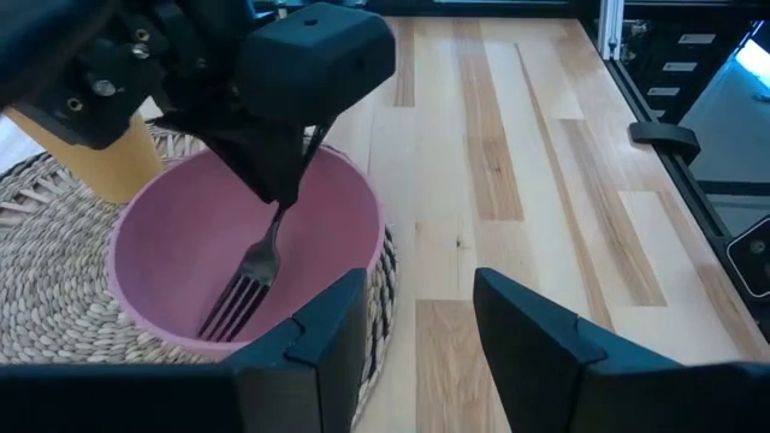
Compute the distance from the fingertips to the metal fork. Reply in plain English.

It measures 17.2cm.

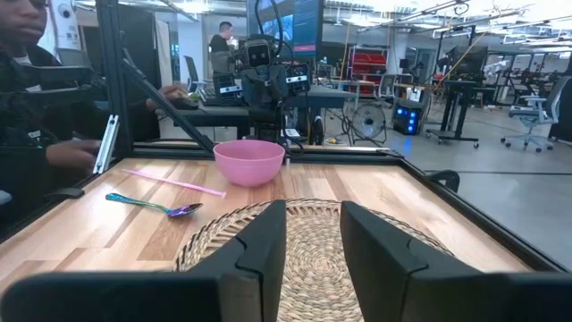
Compute the distance from the fingertips to the spoon. Reply in plain English.

It measures 41.9cm.

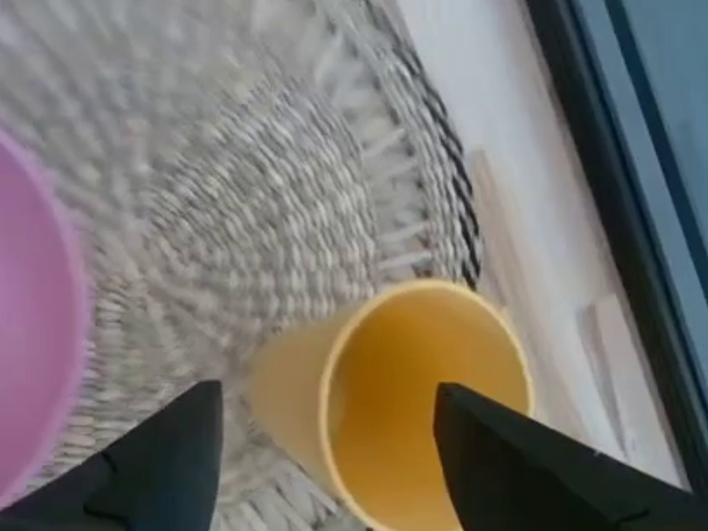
Compute the distance from the fingertips to the yellow cup. Reply in plain English.

It measures 16.4cm.

